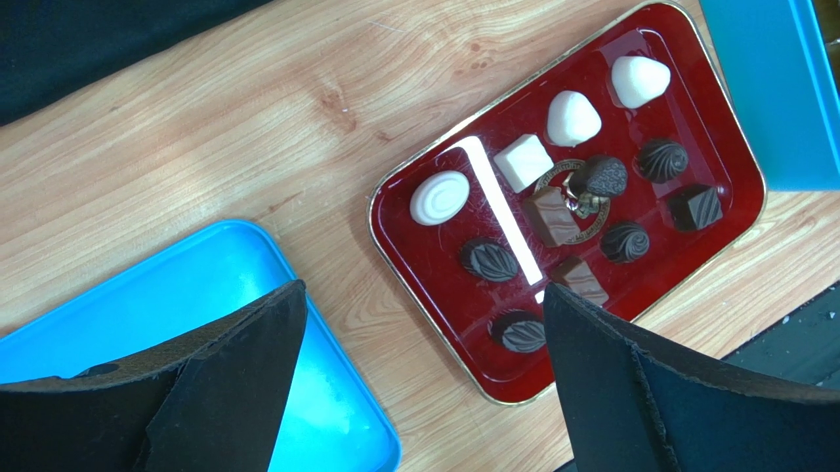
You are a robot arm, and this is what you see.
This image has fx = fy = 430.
Query: Which side edge of the image, left or right, would the blue lid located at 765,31 reach if pushed sideways along the longest route out?
Result: Left.
Query: Relative to the blue lid, is steering to the left a move toward or away from it?
Result: Away from.
Query: Is a left pan the correct fix for the blue plastic tray located at 223,267 being off-centre?
Result: Yes.
